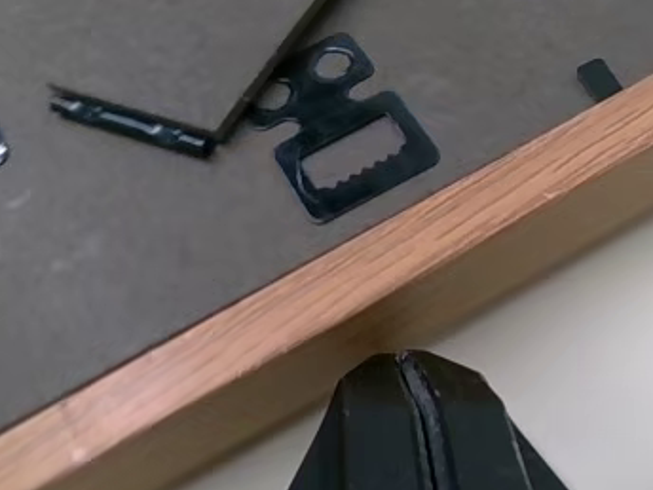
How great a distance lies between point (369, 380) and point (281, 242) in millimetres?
25

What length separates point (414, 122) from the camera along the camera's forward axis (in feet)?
0.36

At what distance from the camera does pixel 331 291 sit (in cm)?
9.6

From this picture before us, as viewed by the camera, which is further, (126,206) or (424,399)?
(126,206)

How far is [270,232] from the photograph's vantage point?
0.341 ft

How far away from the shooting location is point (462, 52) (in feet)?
0.38

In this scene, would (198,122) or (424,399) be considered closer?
(424,399)

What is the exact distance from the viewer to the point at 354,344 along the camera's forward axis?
101 millimetres

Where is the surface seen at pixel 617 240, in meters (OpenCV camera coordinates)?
(0.049, -0.001, 0.125)

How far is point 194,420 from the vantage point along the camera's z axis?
9.5 centimetres

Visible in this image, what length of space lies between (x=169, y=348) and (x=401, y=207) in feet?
0.12

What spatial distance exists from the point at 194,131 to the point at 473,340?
0.179ft

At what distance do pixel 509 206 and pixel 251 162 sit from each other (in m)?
0.04

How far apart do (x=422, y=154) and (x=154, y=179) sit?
3.9 cm

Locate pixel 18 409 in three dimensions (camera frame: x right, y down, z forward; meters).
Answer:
(-0.039, 0.021, 0.094)

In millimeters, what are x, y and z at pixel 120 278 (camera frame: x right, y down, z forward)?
(-28, 5, 103)

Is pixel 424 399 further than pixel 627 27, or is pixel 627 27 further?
pixel 627 27

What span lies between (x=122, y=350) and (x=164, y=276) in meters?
0.01

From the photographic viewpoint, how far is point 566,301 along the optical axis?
0.400 feet

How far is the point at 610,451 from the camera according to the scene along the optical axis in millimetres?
110

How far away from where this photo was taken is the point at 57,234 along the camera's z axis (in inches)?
4.26
